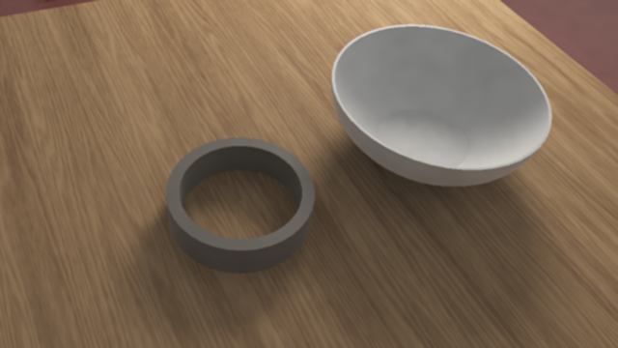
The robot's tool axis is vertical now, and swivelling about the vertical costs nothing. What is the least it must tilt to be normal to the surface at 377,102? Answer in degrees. 32°
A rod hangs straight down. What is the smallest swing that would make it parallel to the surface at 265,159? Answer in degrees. 0°
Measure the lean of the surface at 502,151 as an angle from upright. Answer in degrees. 50°
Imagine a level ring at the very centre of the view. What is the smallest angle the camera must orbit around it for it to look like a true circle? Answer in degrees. 43°
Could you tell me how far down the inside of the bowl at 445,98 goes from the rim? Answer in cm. 5 centimetres
